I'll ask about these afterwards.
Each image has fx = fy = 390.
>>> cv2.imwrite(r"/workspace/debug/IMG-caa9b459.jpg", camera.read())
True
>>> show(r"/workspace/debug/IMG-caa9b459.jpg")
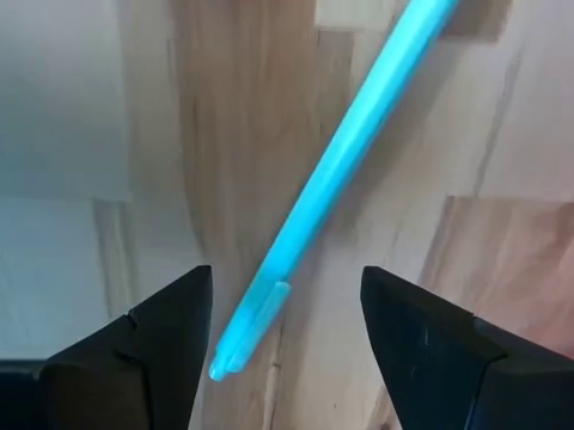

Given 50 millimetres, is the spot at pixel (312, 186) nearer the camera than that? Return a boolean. false
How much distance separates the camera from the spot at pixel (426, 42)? Close to 89 millimetres.
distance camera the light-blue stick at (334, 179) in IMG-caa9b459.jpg Close to 101 millimetres.
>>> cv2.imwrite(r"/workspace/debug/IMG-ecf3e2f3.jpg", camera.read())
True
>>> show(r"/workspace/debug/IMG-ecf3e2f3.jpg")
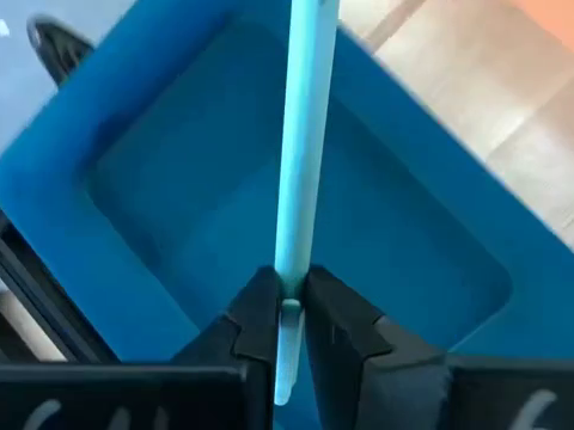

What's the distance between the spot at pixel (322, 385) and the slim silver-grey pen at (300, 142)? approx 54 millimetres
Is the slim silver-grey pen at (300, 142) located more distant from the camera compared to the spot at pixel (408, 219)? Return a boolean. false
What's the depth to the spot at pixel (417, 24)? Looks like 232 millimetres.
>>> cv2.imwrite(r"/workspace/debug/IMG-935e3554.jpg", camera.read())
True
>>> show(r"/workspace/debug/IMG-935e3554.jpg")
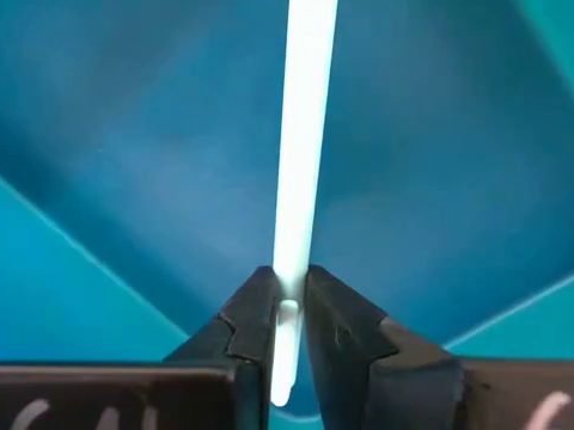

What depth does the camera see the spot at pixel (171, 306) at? Roughly 161 millimetres.
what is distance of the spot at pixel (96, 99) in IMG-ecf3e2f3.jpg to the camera The depth is 212 millimetres.
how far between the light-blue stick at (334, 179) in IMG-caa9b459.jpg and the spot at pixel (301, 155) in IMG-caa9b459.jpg Around 11 millimetres, point to point.
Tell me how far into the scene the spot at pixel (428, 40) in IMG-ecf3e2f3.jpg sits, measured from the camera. I'd say 231 millimetres.
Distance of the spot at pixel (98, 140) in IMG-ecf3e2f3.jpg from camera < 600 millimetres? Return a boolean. true
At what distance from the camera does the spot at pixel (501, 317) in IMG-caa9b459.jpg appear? About 136 millimetres.
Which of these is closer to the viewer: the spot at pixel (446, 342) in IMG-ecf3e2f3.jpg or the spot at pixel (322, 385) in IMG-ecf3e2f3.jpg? The spot at pixel (322, 385) in IMG-ecf3e2f3.jpg sits closer.
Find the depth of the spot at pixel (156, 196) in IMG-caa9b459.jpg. 105 millimetres from the camera.
